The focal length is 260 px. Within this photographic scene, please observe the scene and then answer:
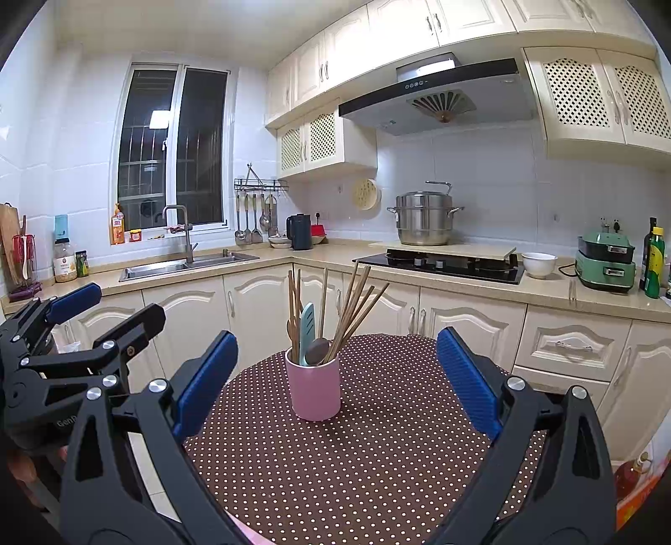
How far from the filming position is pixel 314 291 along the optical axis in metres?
1.394

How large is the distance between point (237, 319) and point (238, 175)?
3.599 feet

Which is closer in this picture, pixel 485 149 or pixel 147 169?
pixel 485 149

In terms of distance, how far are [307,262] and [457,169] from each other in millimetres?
985

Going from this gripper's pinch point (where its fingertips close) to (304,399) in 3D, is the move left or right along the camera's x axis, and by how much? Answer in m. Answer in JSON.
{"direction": "left", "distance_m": 0.050}

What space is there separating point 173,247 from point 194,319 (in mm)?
662

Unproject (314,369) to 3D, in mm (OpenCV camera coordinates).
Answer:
(-31, 154, 334)

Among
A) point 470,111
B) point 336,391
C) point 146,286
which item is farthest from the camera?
point 470,111

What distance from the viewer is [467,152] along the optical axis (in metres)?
1.205

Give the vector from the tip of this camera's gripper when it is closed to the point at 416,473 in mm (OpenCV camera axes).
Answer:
(100, 236, 102)

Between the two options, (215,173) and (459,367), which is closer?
(459,367)

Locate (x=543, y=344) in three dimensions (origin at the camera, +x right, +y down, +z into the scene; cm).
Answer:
(65.8, 27.4, 59.2)

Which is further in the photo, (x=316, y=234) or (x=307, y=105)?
(x=316, y=234)

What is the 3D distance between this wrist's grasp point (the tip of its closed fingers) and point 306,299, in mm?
1351

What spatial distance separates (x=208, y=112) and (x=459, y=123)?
69.76 inches

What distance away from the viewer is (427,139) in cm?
136.7

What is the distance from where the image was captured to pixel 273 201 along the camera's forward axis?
200.3 cm

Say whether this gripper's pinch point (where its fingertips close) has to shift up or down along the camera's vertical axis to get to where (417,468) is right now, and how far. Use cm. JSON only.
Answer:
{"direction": "down", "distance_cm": 23.5}

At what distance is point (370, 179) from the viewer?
1718 mm

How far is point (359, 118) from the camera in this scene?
4.034 feet

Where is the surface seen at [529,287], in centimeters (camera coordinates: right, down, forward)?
(63.5, 9.7, 67.5)

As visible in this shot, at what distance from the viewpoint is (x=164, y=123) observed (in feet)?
4.574

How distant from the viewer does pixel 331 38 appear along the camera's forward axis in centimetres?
120.4

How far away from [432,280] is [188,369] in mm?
897

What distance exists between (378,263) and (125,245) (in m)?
1.570

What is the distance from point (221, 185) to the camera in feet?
5.838

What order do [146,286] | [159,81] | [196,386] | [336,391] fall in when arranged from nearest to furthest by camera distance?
[196,386] < [336,391] < [146,286] < [159,81]
